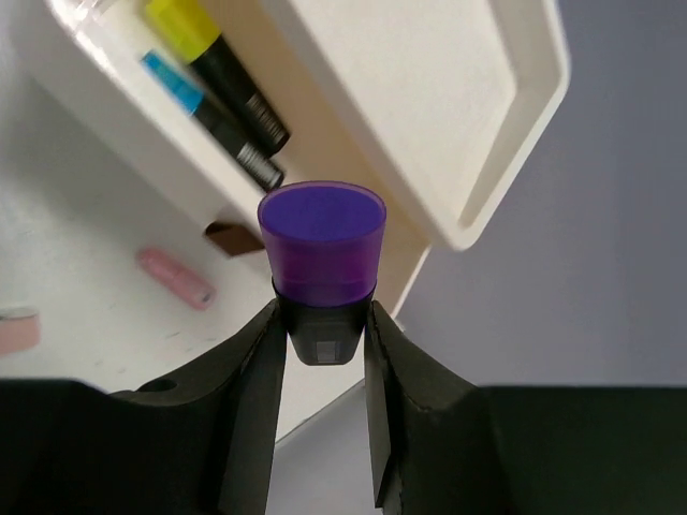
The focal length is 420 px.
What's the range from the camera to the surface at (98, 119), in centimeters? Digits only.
20.1
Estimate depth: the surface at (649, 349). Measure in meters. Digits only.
0.436
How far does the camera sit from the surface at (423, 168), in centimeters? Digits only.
28.3
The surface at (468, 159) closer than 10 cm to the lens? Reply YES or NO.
NO
